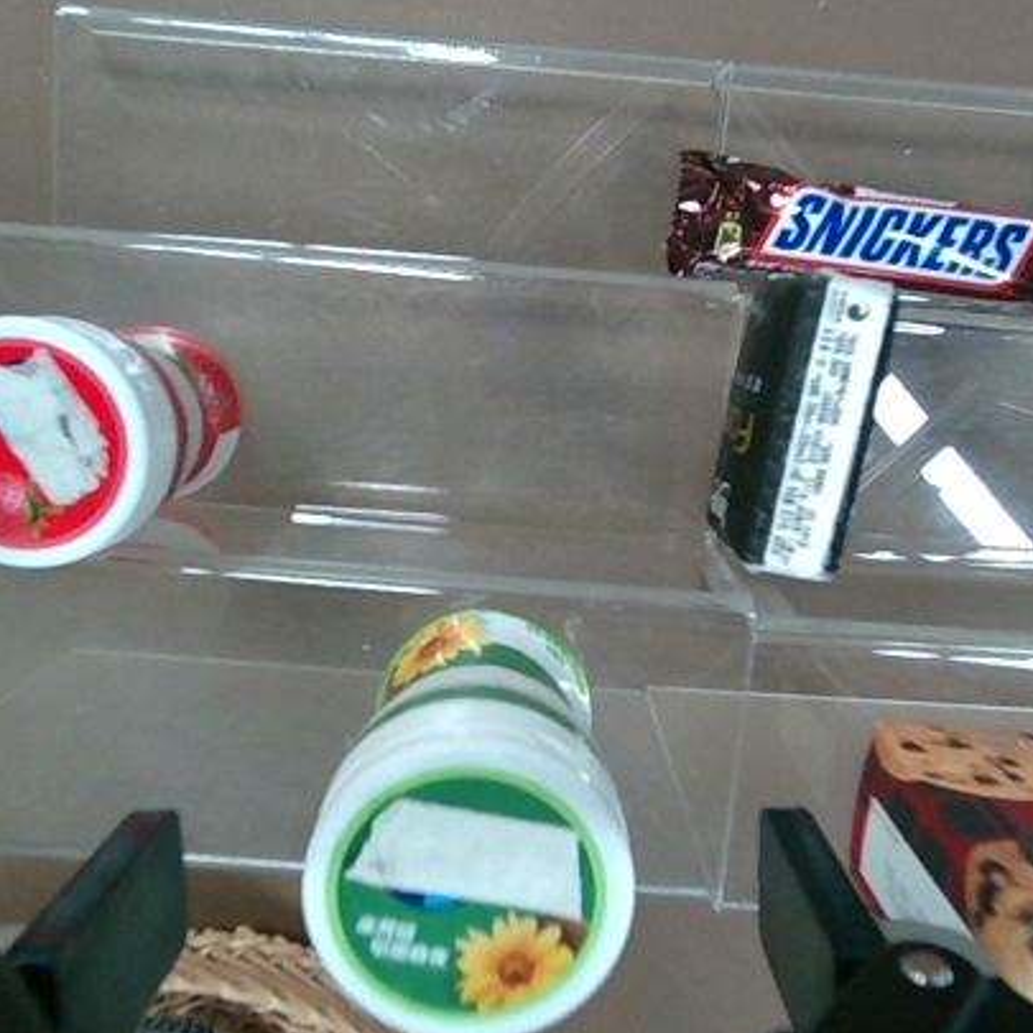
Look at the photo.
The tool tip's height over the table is 23 cm.
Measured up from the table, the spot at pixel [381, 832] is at 23 cm.
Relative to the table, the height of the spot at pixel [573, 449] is 0 cm.
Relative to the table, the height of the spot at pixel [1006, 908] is 22 cm.
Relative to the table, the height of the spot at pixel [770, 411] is 14 cm.
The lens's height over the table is 38 cm.
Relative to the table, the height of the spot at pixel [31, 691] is 12 cm.
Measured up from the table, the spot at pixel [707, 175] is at 4 cm.
